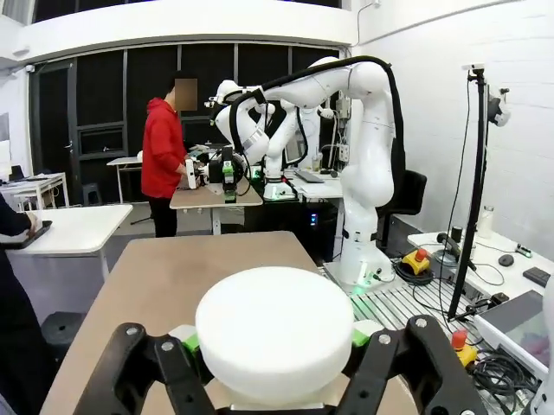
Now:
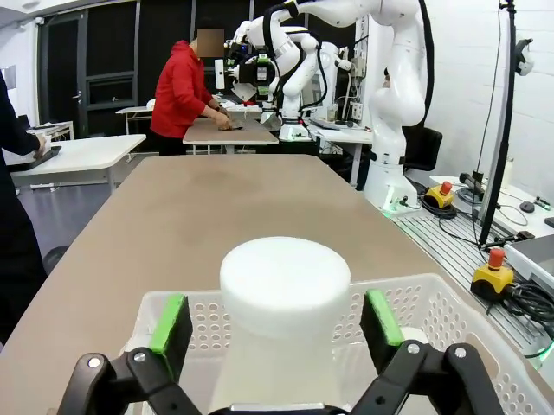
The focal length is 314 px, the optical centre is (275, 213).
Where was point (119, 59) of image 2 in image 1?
[108, 108]
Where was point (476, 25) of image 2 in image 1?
[457, 60]
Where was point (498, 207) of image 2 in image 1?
[473, 268]
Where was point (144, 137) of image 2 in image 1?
[130, 209]
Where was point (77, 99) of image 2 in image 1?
[69, 149]
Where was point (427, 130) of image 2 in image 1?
[411, 172]
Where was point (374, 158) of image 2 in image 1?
[347, 236]
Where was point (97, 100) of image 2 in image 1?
[88, 150]
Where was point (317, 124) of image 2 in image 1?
[301, 177]
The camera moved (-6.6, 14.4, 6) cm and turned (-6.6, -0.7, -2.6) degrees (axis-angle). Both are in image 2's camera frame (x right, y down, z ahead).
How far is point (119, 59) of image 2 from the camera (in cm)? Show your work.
Same point in image 1: (108, 108)
Lens distortion: too large to triangulate
Depth: about 392.3 cm
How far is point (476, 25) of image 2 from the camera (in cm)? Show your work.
Same point in image 1: (457, 60)
Lens distortion: too large to triangulate
Depth: about 224.3 cm
